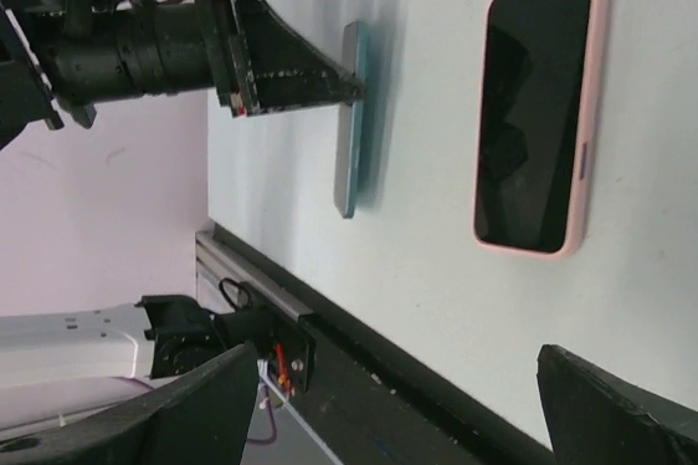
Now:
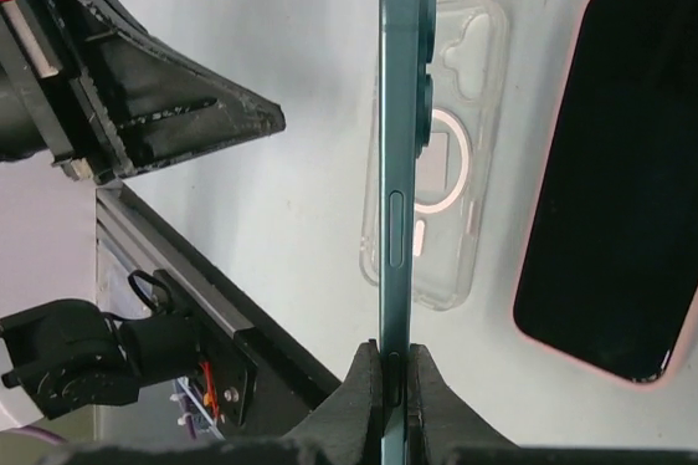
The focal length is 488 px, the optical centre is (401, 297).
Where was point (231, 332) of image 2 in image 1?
[296, 317]
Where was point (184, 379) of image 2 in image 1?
[263, 367]
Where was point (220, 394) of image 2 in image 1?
[289, 368]
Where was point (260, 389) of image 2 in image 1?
[319, 359]
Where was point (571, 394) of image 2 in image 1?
[523, 283]
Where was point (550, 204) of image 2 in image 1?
[486, 144]
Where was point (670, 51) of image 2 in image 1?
[535, 24]
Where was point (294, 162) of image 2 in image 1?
[332, 168]
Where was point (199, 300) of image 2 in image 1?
[272, 297]
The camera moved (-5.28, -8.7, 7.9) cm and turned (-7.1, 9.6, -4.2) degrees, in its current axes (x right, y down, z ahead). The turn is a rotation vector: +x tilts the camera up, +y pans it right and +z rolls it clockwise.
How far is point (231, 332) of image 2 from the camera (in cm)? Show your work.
In image 1: (296, 317)
Lens distortion: small
With the camera's turn undone = (296, 317) rotated by (7.1, -9.6, 4.2) degrees = (207, 244)
Disparity in y = 244 - 332 = -88 px
Pixels from centre = 244 - 297 = -53 px
Depth = (focal length × move down - pixels from centre × move ahead) / disparity = (488 × (-8.7) - (-53) × 7.9) / (-88) = (-4245.6 - (-418.7)) / (-88) = -3826.9 / (-88) = 43.5 cm
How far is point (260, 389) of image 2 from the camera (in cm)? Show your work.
In image 1: (319, 359)
Lens distortion: small
With the camera's turn undone = (319, 359) rotated by (7.1, -9.6, 4.2) degrees = (230, 290)
Disparity in y = 290 - 389 = -99 px
Pixels from centre = 290 - 297 = -7 px
Depth = (focal length × move down - pixels from centre × move ahead) / disparity = (488 × (-8.7) - (-7) × 7.9) / (-99) = (-4245.6 - (-55.3)) / (-99) = -4190.3 / (-99) = 42.3 cm
